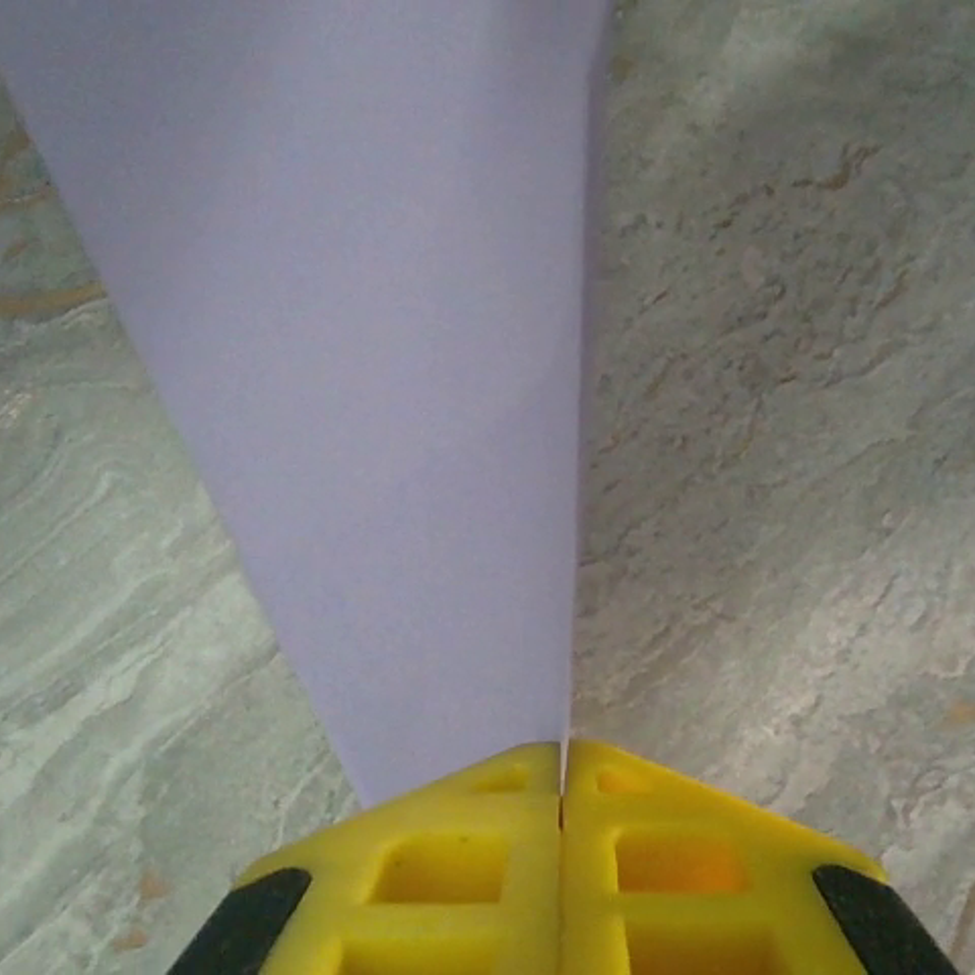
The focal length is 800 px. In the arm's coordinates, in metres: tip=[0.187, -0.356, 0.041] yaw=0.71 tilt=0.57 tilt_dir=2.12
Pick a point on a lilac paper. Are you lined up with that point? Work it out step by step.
Lilac paper: pixel (326, 198)
Going straight down, the gripper lands at: (540, 744)
Error right in the picture ≈ -0.033 m
Error up in the picture ≈ 0.081 m
Picture right, in the arm's axes = (cos(yaw), sin(yaw)) = (cos(0.71), sin(0.71)) = (0.758, 0.652)
Picture up, in the arm's axes = (-sin(yaw), cos(yaw)) = (-0.652, 0.758)
Move = error right × picture right + error up × picture up = -0.033 × (0.758, 0.652) + 0.081 × (-0.652, 0.758) = (-0.078, 0.040) m
Target = tip + move = (0.187, -0.356) + (-0.078, 0.040) = (0.109, -0.316) m
Length of the move = √((-0.078)² + 0.040²) = 0.088 m
Lined up (within 0.02 m)? 0.088 ≥ 0.02, so no
